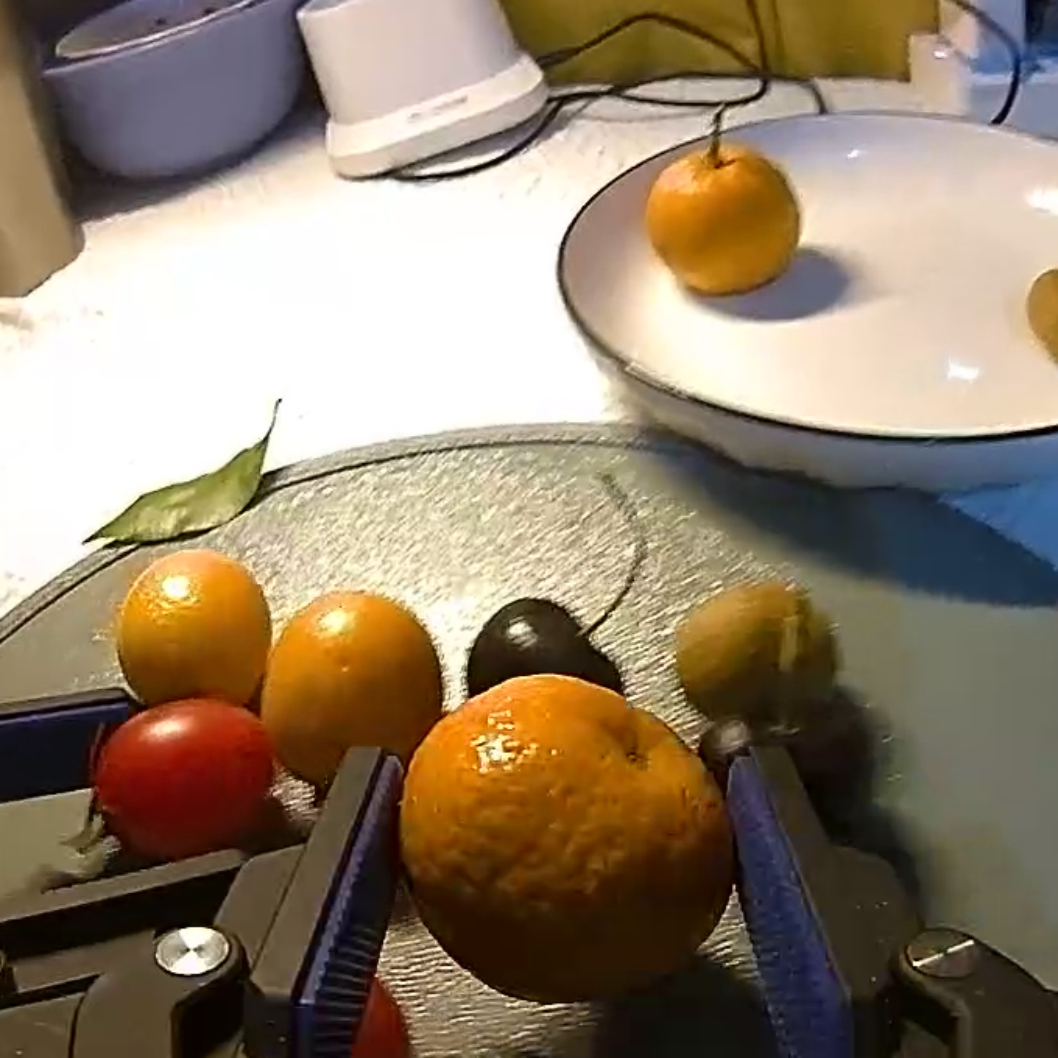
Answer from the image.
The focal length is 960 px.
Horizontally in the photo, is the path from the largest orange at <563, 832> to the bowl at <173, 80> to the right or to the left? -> Left
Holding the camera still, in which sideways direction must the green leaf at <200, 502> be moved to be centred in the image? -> Right
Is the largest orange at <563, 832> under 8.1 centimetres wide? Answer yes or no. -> Yes
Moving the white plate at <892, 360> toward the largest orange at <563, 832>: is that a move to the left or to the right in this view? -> Left
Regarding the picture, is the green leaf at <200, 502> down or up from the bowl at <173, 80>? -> Down
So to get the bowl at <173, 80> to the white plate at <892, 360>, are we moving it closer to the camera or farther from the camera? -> Closer
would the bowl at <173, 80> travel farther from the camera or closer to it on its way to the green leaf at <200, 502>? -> Closer
